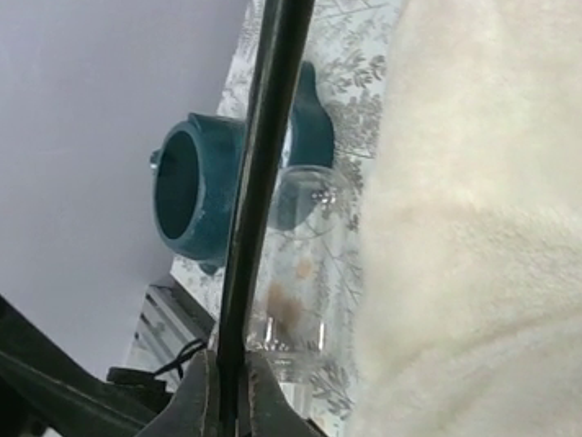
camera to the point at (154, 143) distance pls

Around 810 millimeters

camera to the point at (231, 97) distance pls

Around 769 millimeters

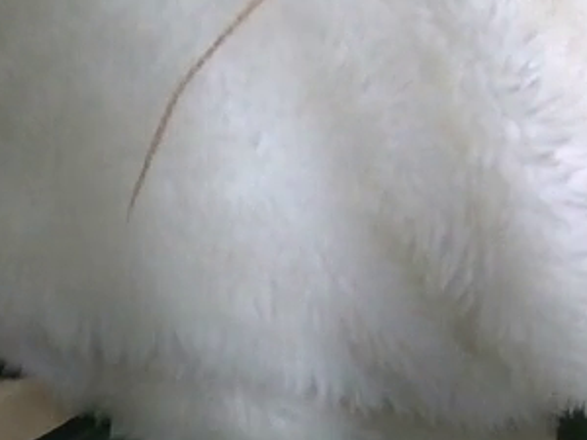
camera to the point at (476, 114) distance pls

Around 108 millimeters

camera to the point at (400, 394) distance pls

Around 122 millimeters

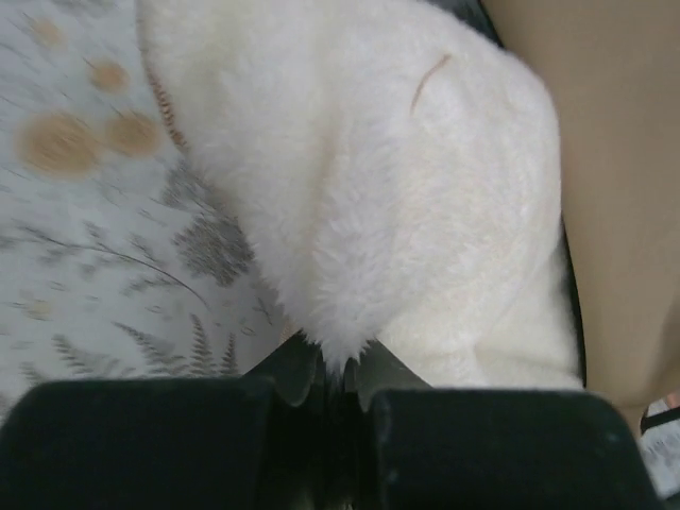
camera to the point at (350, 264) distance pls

Around 100 millimeters

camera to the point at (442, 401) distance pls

Around 34 millimeters

